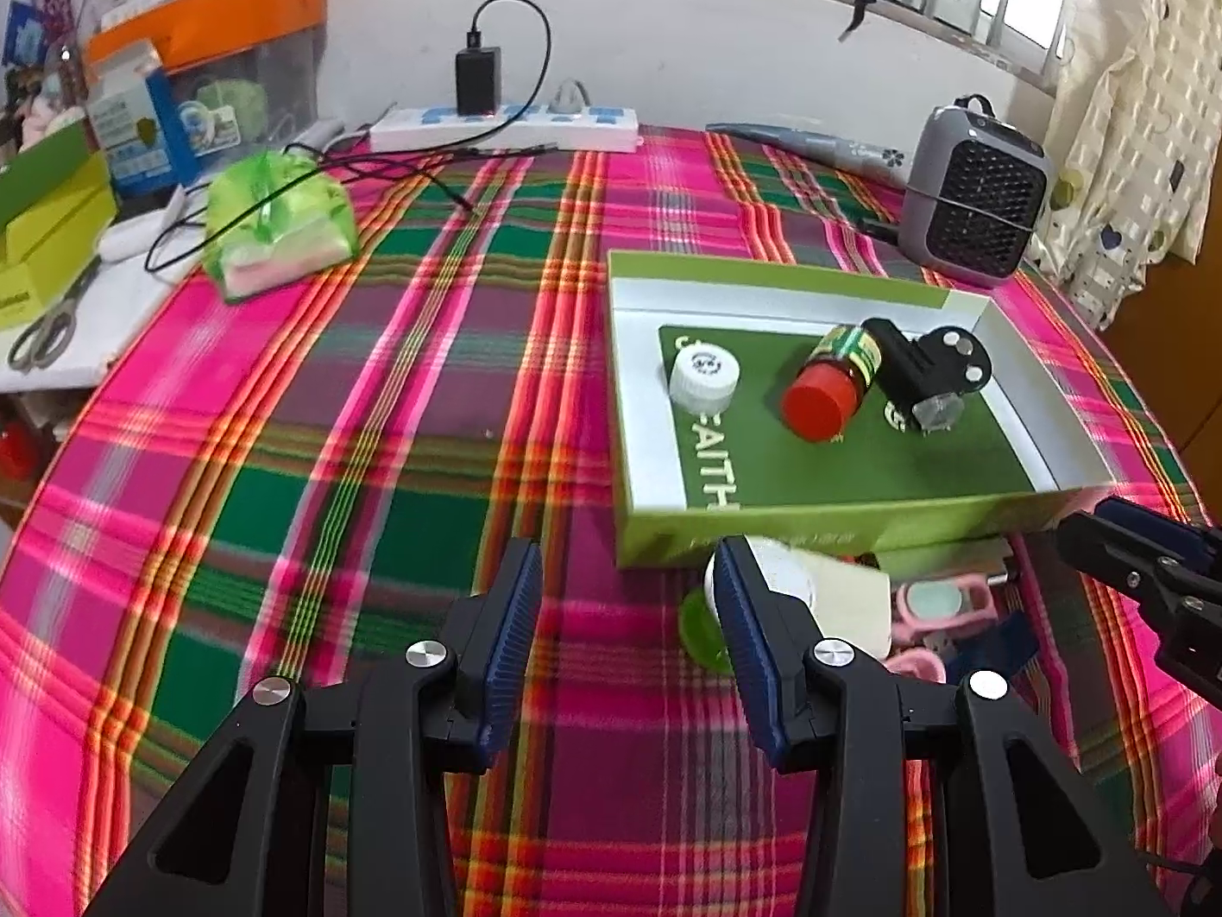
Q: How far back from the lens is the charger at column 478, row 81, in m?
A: 0.407
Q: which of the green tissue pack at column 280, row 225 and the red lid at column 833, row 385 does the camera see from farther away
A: green tissue pack
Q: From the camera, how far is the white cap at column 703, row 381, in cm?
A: 21.0
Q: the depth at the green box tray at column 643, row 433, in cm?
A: 21.3
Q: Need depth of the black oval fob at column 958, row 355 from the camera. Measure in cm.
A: 24.7
